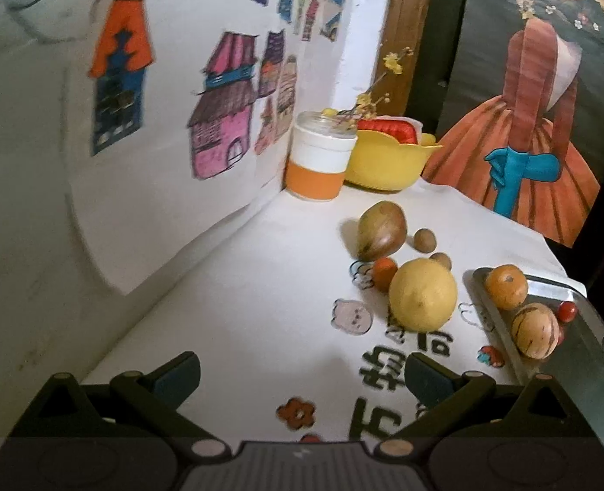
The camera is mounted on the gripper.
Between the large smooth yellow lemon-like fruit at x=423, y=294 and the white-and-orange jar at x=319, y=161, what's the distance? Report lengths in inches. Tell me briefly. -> Somewhere around 9.4 in.
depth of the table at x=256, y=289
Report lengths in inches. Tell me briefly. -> I'd say 9.9 in.
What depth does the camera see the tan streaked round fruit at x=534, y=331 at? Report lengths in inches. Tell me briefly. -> It's roughly 8.6 in from the lens.
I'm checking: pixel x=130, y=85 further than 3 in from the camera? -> Yep.
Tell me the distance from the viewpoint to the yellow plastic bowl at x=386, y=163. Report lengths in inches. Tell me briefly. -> It's 17.8 in away.
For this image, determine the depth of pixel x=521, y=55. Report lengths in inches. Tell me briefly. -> 23.7 in or so.
